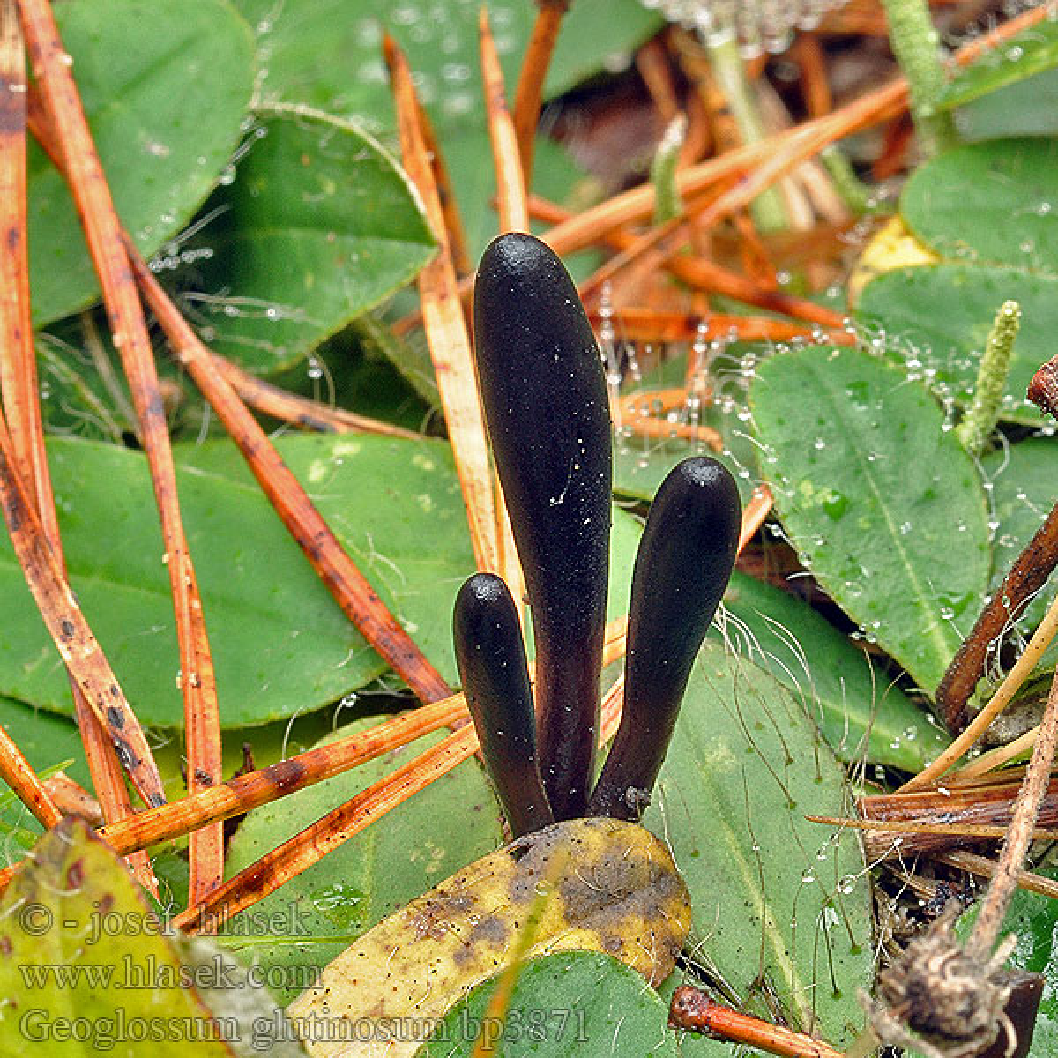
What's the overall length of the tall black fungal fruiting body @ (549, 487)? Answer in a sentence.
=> In the real world, the longest dimension of the tall black fungal fruiting body @ (549, 487) is about 1.1 inches.
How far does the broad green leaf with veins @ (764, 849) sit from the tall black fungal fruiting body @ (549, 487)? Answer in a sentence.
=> The straight-line distance between the tall black fungal fruiting body @ (549, 487) and the broad green leaf with veins @ (764, 849) is 1.0 inches.
